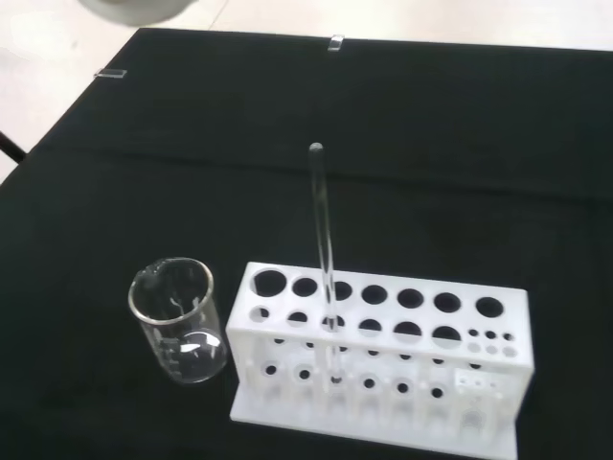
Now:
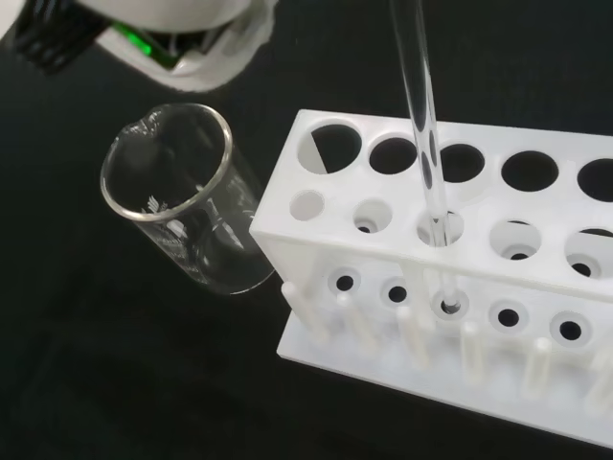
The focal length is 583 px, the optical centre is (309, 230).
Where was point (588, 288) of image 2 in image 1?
[406, 348]
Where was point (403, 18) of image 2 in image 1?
[320, 225]
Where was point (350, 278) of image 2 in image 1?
[274, 367]
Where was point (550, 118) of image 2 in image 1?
[385, 270]
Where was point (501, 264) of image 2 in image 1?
[363, 339]
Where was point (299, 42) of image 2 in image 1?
[228, 220]
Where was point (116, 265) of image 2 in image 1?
[105, 369]
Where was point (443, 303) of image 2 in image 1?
[333, 377]
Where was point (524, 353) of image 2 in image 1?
[379, 401]
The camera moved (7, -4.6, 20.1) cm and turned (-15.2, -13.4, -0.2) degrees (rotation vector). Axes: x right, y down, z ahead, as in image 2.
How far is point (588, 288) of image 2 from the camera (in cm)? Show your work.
Same point in image 1: (406, 348)
Lens distortion: small
Without the rotation = (406, 348) rotated by (15.2, 13.4, 0.2) degrees = (552, 194)
Parallax in y = 194 - 288 = -94 px
Pixels from centre = 194 - 230 = -36 px
Depth = (focal length * move down - pixels from centre * move ahead) / parallax = (583 * (-4.6) - (-36) * 20.1) / (-94) = (-2681.8 - (-723.6)) / (-94) = -1958.2 / (-94) = 20.8 cm
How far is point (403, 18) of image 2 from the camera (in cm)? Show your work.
Same point in image 1: (320, 225)
Lens distortion: small
Without the rotation = (320, 225) rotated by (15.2, 13.4, 0.2) degrees = (464, 63)
Parallax in x = 464 - 403 = 61 px
Pixels from centre = 464 - 309 = 155 px
Depth = (focal length * move right - pixels from centre * move ahead) / parallax = (583 * 7 - 155 * 20.1) / 61 = (4081 - 3115.5) / 61 = 965.5 / 61 = 15.8 cm
